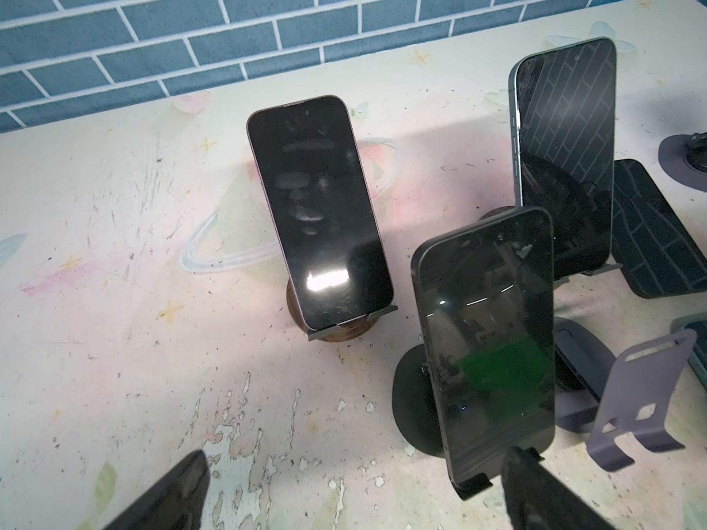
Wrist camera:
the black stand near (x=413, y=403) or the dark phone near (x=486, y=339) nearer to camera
the dark phone

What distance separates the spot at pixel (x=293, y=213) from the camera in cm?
21.1 cm

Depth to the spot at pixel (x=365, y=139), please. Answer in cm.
38.9 cm

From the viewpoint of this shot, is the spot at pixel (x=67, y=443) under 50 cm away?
yep

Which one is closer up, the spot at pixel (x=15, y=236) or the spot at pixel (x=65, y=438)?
the spot at pixel (x=65, y=438)

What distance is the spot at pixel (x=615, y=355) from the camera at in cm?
24.2 cm

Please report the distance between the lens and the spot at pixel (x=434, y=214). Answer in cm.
32.4 cm

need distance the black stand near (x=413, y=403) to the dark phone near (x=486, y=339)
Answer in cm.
11.0 cm

